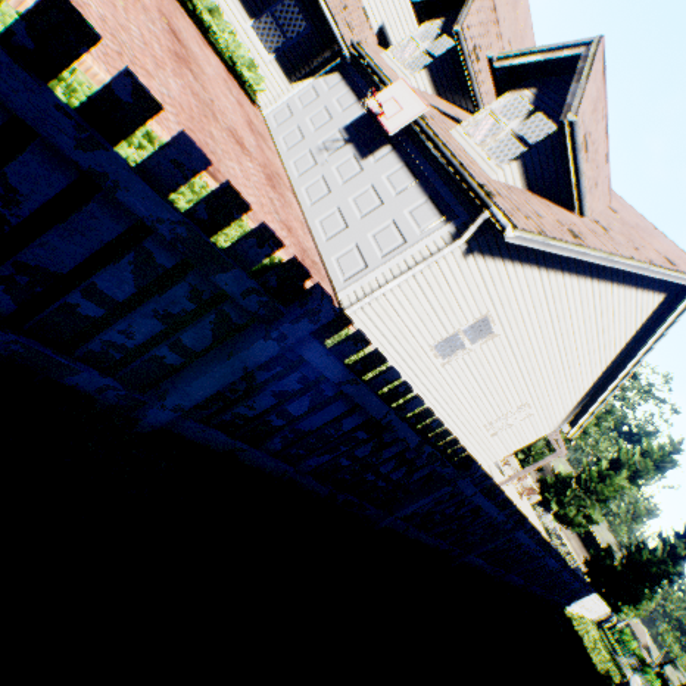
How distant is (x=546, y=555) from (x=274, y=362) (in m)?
7.72

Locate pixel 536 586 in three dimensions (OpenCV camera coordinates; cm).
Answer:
(476, 601, 1077)

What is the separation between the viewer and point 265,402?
2.66 m

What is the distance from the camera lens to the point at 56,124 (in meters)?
1.45

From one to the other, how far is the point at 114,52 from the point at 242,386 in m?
5.75

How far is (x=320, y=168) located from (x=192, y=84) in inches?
157

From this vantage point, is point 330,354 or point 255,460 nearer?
point 330,354

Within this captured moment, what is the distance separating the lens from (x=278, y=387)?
102 inches

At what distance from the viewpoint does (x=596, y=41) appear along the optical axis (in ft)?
30.3

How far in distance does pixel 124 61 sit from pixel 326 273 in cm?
511

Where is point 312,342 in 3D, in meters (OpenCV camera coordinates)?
(-0.14, 0.00, 2.35)

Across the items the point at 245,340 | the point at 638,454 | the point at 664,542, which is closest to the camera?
the point at 245,340

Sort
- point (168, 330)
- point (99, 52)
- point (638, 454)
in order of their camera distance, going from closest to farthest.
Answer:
1. point (168, 330)
2. point (99, 52)
3. point (638, 454)

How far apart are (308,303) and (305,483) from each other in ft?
5.65

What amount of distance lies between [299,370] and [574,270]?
30.9 ft

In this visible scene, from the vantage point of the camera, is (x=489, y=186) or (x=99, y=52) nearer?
(x=99, y=52)

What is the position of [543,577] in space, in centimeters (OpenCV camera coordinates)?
(456, 534, 993)

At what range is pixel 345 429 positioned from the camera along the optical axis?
3084mm

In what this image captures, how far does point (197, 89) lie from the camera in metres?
9.44

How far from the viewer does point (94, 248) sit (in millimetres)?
1777

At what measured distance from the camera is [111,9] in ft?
23.8

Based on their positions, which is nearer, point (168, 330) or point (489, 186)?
point (168, 330)

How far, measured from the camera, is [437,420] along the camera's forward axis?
335 cm
